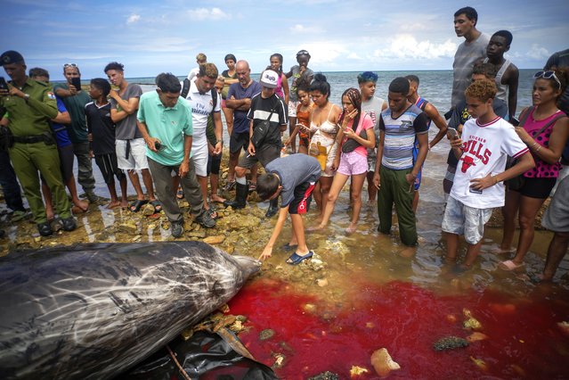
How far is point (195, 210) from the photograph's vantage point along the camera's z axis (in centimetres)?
498

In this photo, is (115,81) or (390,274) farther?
(115,81)

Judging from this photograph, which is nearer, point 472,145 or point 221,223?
point 472,145

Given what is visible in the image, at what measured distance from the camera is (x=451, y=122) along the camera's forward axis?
408 centimetres

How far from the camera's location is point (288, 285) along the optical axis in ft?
12.1

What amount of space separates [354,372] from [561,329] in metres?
2.08

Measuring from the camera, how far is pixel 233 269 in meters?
3.46

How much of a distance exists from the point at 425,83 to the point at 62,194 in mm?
45665

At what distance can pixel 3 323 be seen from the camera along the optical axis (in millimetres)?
2145

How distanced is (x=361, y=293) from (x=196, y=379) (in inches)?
74.3

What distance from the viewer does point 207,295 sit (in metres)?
3.12

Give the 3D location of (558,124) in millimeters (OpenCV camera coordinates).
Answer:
(2715, -648, 3096)

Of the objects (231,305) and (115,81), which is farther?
(115,81)

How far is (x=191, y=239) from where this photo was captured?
4723 millimetres

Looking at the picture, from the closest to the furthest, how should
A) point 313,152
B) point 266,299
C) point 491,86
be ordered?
point 491,86 < point 266,299 < point 313,152

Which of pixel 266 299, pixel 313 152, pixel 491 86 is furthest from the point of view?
pixel 313 152

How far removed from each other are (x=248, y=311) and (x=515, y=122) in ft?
13.2

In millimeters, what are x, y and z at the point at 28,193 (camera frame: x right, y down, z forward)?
(-3917, 48, 4793)

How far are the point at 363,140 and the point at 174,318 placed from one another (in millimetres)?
3045

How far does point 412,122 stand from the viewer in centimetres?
369

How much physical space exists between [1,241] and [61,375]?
155 inches

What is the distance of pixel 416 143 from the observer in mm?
3904

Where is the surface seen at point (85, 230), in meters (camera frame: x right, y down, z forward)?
(-3.22, 0.65, 5.05)
